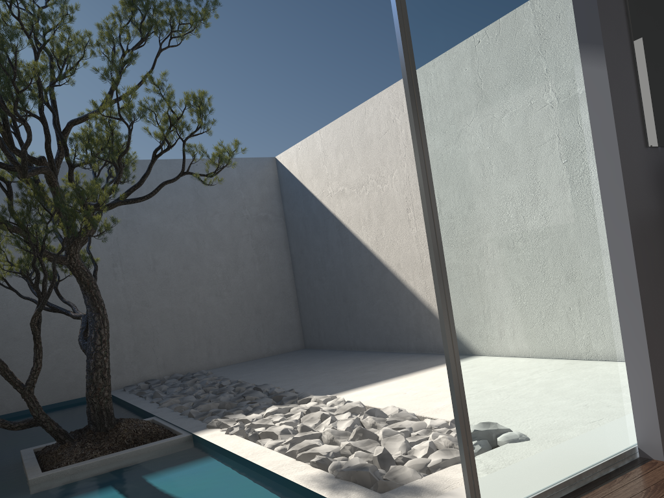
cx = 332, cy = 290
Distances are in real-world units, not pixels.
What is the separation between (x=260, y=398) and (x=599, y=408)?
309 cm

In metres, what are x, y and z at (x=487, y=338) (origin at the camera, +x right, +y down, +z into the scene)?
(0.52, 0.16, 1.92)

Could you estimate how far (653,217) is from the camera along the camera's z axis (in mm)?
2267

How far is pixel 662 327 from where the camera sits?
7.38 ft

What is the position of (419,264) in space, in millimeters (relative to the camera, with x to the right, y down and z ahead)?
(886, -268, 5825)

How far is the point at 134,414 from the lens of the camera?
5303 millimetres

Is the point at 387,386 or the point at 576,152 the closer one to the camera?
the point at 576,152

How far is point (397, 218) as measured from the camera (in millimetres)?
6015

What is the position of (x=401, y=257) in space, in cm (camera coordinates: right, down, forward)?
(74, -35, 605)

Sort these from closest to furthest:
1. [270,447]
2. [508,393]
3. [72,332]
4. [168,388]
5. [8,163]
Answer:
1. [508,393]
2. [270,447]
3. [8,163]
4. [168,388]
5. [72,332]

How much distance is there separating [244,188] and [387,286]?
273cm

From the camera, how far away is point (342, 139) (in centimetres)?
667

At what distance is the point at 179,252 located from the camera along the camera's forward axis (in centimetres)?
734

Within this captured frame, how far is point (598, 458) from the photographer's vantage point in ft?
7.14

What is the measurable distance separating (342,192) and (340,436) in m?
4.13

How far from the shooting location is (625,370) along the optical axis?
7.55ft

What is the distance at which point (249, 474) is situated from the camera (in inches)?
118

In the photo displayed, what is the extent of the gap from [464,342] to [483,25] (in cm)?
111

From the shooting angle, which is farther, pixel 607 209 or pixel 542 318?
pixel 607 209

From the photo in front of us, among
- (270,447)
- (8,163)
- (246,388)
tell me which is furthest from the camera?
(246,388)

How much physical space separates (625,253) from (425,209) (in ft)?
3.07

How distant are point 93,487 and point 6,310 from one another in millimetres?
3938
